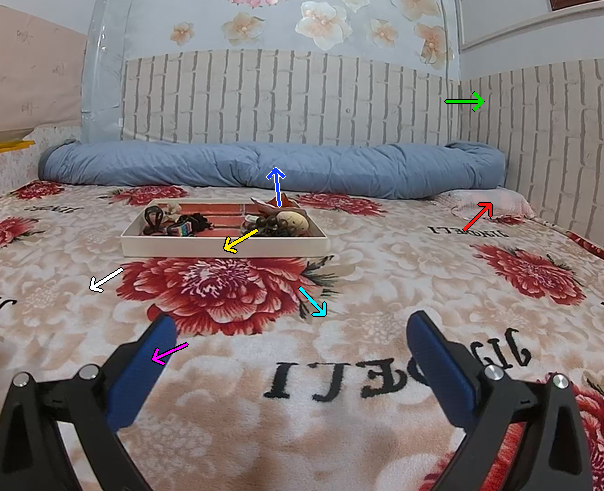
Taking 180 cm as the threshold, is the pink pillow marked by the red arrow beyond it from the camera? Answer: nope
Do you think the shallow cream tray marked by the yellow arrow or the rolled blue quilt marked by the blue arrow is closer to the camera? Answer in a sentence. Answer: Checking the shallow cream tray marked by the yellow arrow against the rolled blue quilt marked by the blue arrow, the one with less depth is the shallow cream tray.
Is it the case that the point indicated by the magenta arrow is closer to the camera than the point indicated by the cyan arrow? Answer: yep
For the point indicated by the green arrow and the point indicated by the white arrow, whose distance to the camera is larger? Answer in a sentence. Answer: As for the point indicated by the green arrow and the point indicated by the white arrow, the farther away is the point indicated by the green arrow.
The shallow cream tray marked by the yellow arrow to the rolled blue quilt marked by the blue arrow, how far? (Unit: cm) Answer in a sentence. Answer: Measured point to point, the shallow cream tray marked by the yellow arrow and the rolled blue quilt marked by the blue arrow are 55.7 cm apart.
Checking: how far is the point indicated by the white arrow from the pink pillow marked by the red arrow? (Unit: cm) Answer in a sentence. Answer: The distance of the point indicated by the white arrow from the pink pillow marked by the red arrow is about 111.4 cm.
